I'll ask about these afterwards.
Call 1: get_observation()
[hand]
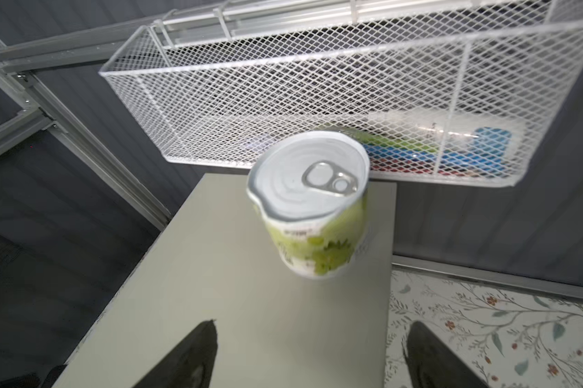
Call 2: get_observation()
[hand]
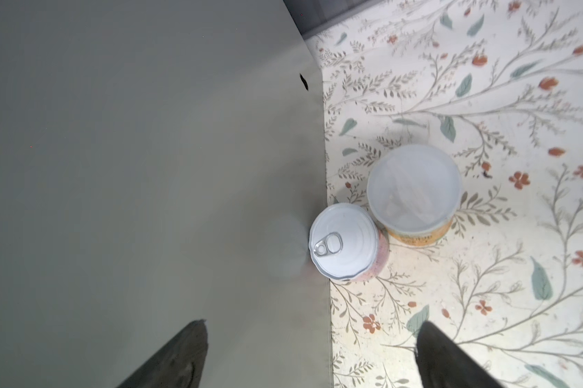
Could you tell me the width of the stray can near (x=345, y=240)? 3.0 inches
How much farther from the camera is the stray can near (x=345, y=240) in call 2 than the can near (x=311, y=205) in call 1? 4.4 inches
